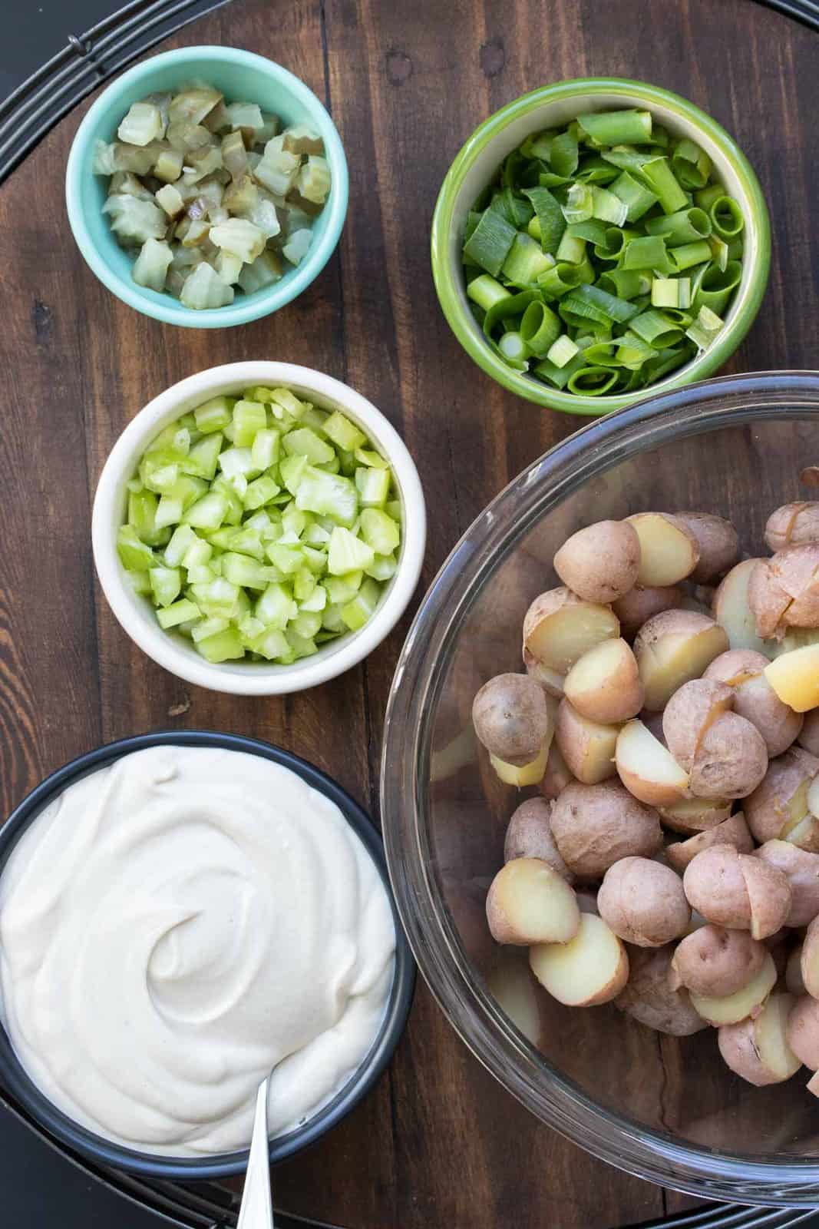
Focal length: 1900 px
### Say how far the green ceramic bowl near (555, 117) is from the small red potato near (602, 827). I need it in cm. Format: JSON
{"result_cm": 23.5}

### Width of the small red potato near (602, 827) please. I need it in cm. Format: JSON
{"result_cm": 3.3}

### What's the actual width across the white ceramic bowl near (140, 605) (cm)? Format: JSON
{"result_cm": 10.7}

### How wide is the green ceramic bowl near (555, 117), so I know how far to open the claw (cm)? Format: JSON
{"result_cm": 10.8}

